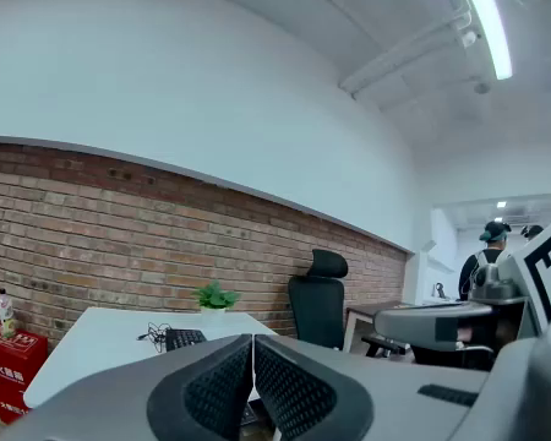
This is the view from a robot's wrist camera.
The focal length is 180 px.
Which is closest to the camera between the keyboard at (x=184, y=338) and pixel (x=401, y=266)? Format: JSON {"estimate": "keyboard at (x=184, y=338)"}
Tell me how far into the scene pixel (x=213, y=343) sits, measured from the camera. (Unit: cm) Format: JSON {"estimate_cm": 8.2}
Need the closer of pixel (x=354, y=123) and pixel (x=92, y=131) to the camera. Format: JSON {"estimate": "pixel (x=92, y=131)"}
Please tell me the depth of pixel (x=88, y=188) as seen from the camera. (Unit: cm) Format: JSON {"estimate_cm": 61.6}
Depth-wise, which is further back, pixel (x=145, y=321) or pixel (x=131, y=256)? Format: JSON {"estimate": "pixel (x=131, y=256)"}
